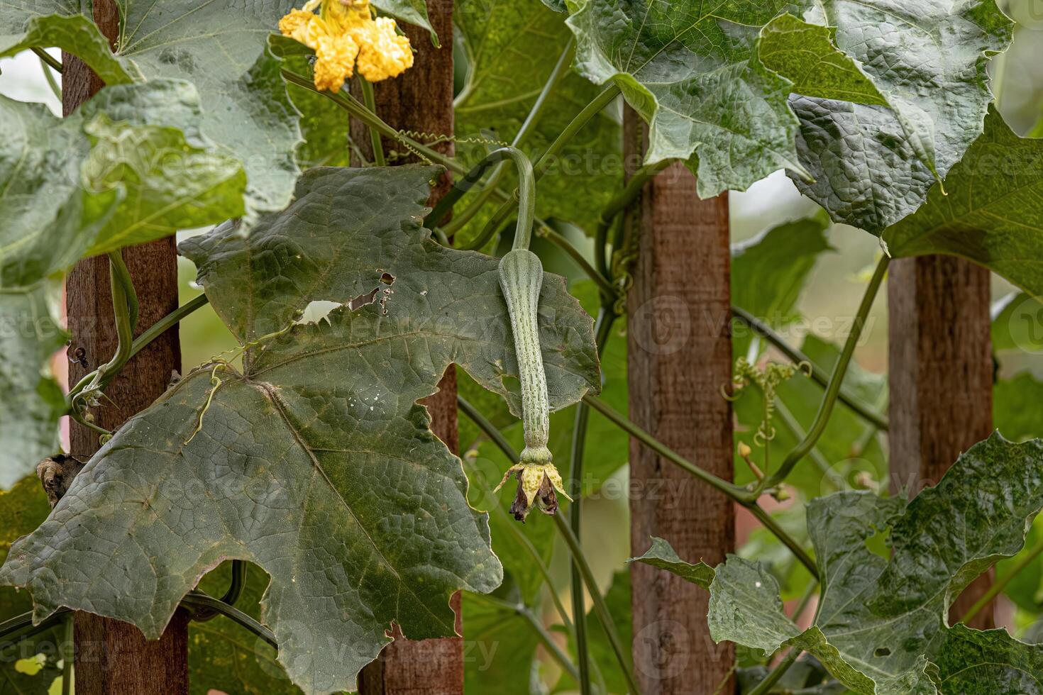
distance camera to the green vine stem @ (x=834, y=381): 101.8 cm.
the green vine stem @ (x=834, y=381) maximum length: 19.4 cm.
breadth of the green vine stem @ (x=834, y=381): 0.9 cm.
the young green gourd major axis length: 14.7 cm.
